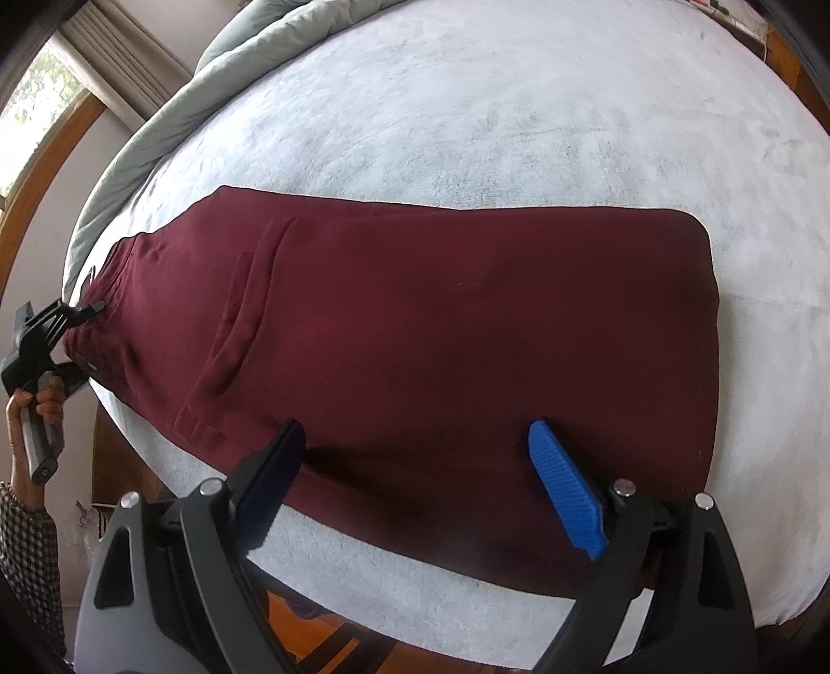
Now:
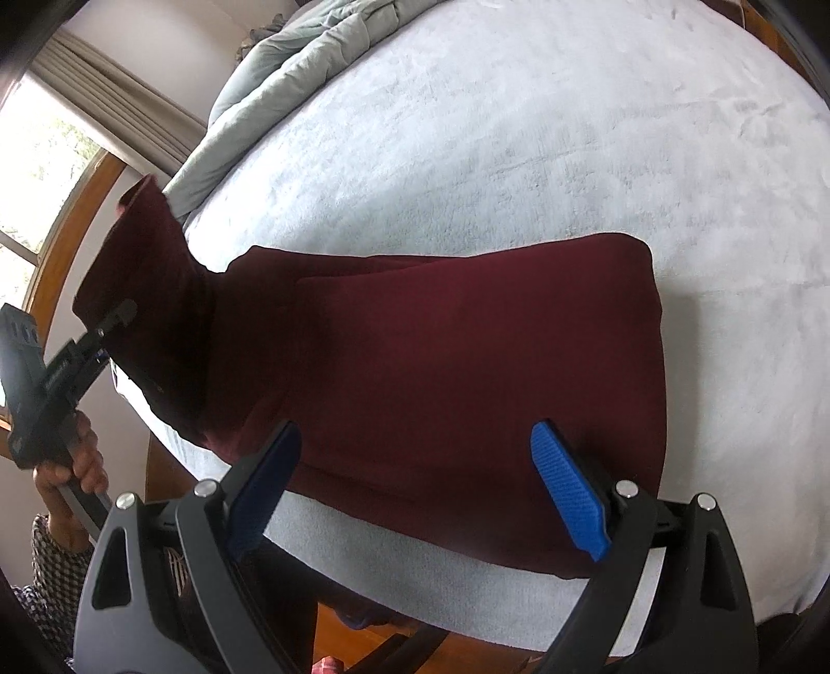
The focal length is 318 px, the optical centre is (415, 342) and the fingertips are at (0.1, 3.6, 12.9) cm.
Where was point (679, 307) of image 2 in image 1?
[723, 304]
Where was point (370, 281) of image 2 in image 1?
[371, 225]
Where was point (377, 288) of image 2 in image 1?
[382, 234]
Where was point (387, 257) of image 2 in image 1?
[390, 204]
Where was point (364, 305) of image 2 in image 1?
[363, 254]
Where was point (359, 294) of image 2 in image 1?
[355, 240]
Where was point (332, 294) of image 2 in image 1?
[318, 238]
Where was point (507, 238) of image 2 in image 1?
[534, 202]
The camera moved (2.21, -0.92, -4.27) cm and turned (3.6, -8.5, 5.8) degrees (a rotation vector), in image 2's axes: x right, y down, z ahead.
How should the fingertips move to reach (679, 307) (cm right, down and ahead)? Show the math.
In image 1: (723, 304)
Lens distortion: too large to triangulate
Estimated depth ≈ 13.6 cm
Right of the camera ≈ 15.4 cm
Down from the camera ≈ -2.0 cm
From the fingertips = (right, down, depth) - fingertips = (15.4, -2.0, 13.6) - (0.1, 3.6, 12.9) = (15.3, -5.6, 0.7) cm
Between the fingers? no
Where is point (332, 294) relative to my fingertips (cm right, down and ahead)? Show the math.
In image 1: (318, 238)
Lens distortion: too large to triangulate
Estimated depth ≈ 20.4 cm
Right of the camera = (x - centre x) · depth / focal length = (332 - 415) · 20.4 / 318 = -5.3 cm
Down from the camera = (y - centre y) · depth / focal length = (294 - 342) · 20.4 / 318 = -3.1 cm
From the fingertips = (right, down, depth) - fingertips = (-5.3, -3.1, 20.4) - (0.1, 3.6, 12.9) = (-5.4, -6.7, 7.5) cm
Between the fingers? no
